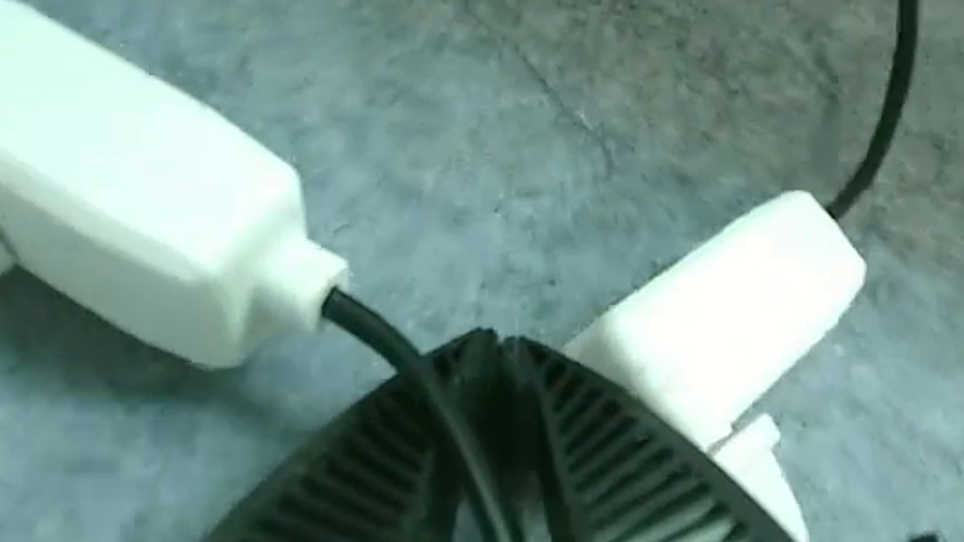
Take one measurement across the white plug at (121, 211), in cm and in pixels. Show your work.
True span ≈ 3.0 cm
Edge pixels: (74, 298), (186, 95)
Span in pixels = √((186 - 74)² + (298 - 95)²) = 232 px
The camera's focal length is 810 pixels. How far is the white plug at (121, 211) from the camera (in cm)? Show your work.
Distance from the camera = focal length × true span / span in pixels = 810 × 3.0 / 232 = 10.5 cm
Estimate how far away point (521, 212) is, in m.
0.15
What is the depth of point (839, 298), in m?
0.13
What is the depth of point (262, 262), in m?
0.10
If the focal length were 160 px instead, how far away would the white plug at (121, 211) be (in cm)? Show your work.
Distance from the camera = focal length × true span / span in pixels = 160 × 3.0 / 232 = 2.1 cm
